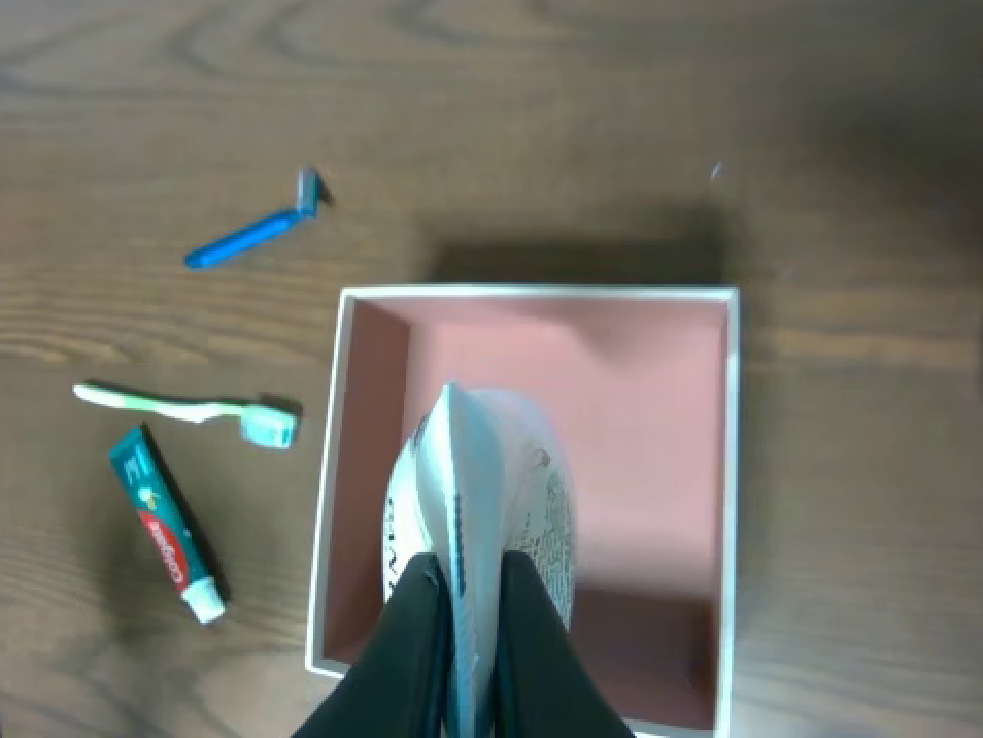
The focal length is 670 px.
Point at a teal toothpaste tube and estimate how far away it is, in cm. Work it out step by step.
Position in the image: (134, 458)
Opposite edges: (124, 438), (215, 619)
Span in pixels = √((215 - 124)² + (619 - 438)²) = 203 px
Real span ≈ 14.3 cm
Depth = focal length · real span / span in pixels = 670 · 14.3 / 203 = 47.2 cm
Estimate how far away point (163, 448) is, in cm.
47.1
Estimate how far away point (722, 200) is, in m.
0.38
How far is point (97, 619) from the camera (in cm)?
46.8
